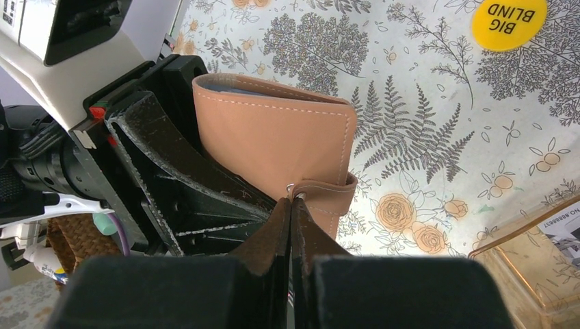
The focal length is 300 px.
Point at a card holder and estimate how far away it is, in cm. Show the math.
Location: (273, 140)
Endpoints: (199, 76), (357, 181)
Size in the image = sqrt((357 - 199)**2 + (181 - 76)**2) = 190 px
True size ~ 9.0 cm
Depth = focal length * true size / size in the image = 300 * 9.0 / 190 = 14.2 cm
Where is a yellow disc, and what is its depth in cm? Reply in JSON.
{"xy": [509, 20], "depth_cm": 24.0}
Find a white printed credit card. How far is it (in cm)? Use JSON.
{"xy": [564, 233], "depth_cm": 22.7}
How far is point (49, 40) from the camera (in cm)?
10.5
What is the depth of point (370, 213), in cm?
32.2
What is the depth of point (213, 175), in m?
0.15
